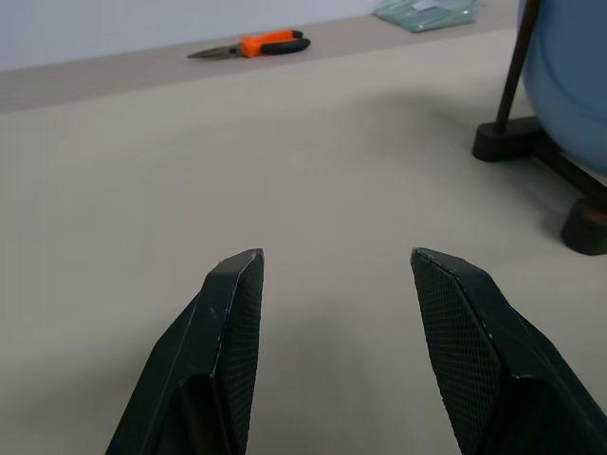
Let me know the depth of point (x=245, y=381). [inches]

2.9 in

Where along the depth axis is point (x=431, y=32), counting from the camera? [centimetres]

51.7 cm

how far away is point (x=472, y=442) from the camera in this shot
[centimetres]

6.8 cm

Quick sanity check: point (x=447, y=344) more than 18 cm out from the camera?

no

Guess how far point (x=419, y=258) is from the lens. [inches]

3.8 in

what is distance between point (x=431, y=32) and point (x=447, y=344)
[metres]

0.551 m

